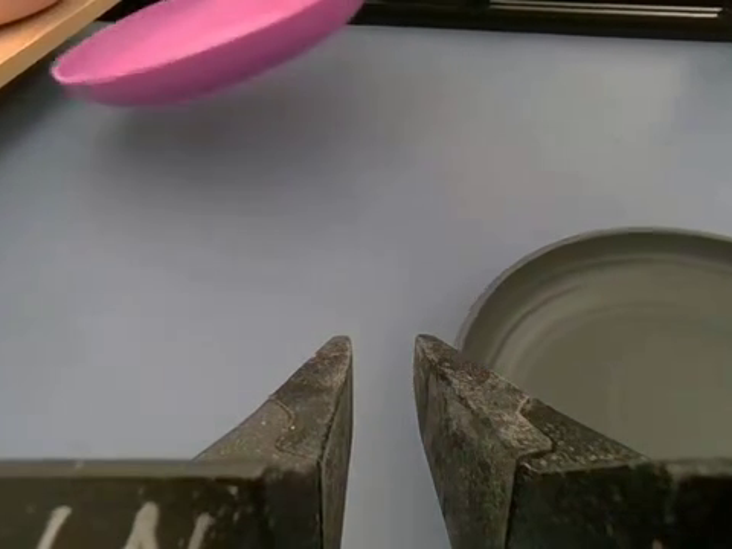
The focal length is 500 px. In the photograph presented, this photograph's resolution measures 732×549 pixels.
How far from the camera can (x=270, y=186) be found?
0.296 m

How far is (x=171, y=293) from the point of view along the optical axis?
0.791ft

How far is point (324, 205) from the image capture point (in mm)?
285

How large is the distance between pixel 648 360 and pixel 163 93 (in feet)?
0.850

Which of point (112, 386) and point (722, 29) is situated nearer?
point (112, 386)

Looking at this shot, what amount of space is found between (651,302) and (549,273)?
4.9 centimetres

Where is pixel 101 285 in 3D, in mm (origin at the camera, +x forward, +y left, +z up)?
(244, 135, -6)

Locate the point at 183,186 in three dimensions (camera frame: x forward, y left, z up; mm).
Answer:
(296, 111, 53)

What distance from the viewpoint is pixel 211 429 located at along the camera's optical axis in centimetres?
19.5

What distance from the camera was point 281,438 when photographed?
6.2cm

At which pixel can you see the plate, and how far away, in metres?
(206, 48), 0.231 metres

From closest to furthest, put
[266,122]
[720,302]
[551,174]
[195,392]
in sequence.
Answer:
[195,392] < [720,302] < [551,174] < [266,122]

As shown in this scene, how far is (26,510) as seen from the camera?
34mm

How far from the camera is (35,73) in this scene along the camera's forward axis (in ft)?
1.295

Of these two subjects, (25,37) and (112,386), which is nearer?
(112,386)

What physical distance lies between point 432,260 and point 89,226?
7.62 inches

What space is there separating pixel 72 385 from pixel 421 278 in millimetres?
167

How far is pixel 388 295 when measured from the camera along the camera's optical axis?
241mm
